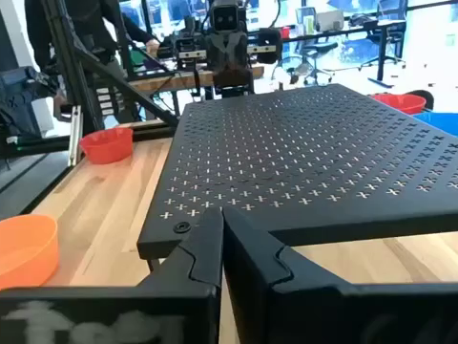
Does the robot need to move its hand up or down, as its camera sees things, to point at the orange bowl seen at 5,258?
[A] down
[B] up
A
How far in the gripper's pointing direction does the orange bowl seen at 5,258 lie beyond the fingertips?
[A] 1.9 in
[B] 9.0 in
[C] 4.2 in
B
Give the lateral move that would center the gripper on the orange bowl seen at 5,258.
[A] right by 10.0 in
[B] left by 10.0 in
B
